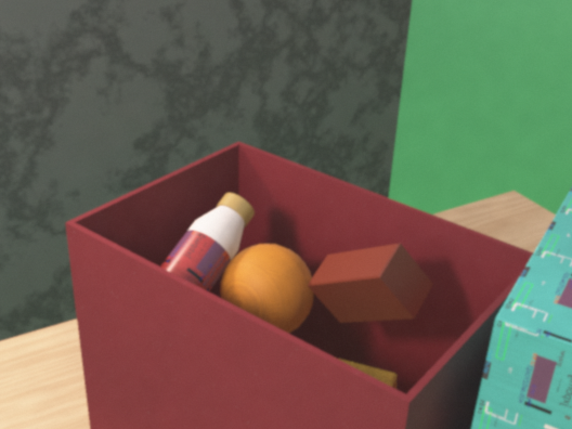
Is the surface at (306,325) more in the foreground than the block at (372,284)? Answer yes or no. no
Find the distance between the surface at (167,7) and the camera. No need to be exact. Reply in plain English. 1052 mm or so.
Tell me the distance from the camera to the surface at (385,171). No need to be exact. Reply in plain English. That's 1411 mm.
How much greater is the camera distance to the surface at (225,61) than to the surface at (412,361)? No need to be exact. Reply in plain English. Estimated 443 mm.
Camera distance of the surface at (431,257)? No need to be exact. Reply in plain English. 636 mm from the camera.
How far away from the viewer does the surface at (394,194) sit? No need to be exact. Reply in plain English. That's 2559 mm.
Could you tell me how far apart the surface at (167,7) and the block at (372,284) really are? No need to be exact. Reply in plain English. Roughly 621 mm in a straight line.
